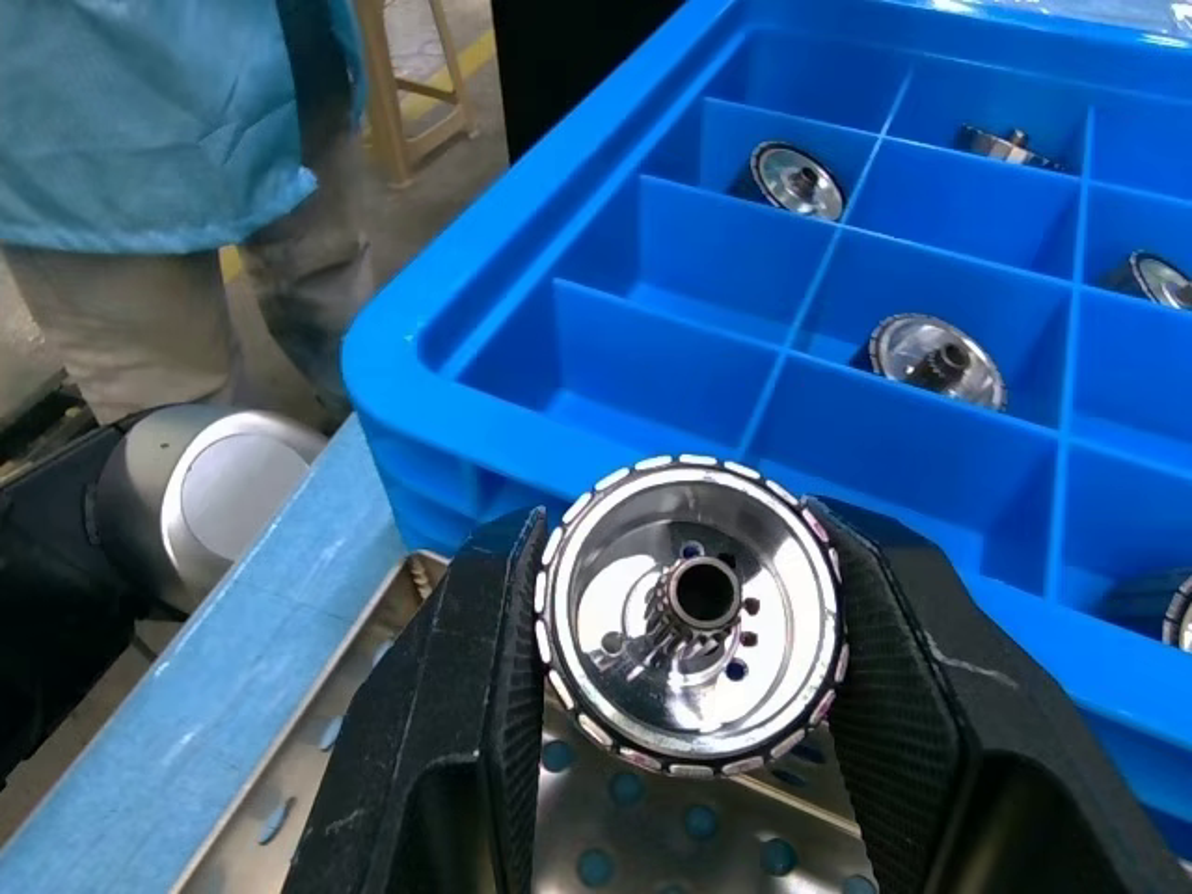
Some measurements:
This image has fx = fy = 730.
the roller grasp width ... 3.3 centimetres.
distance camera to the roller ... 7.9 centimetres.
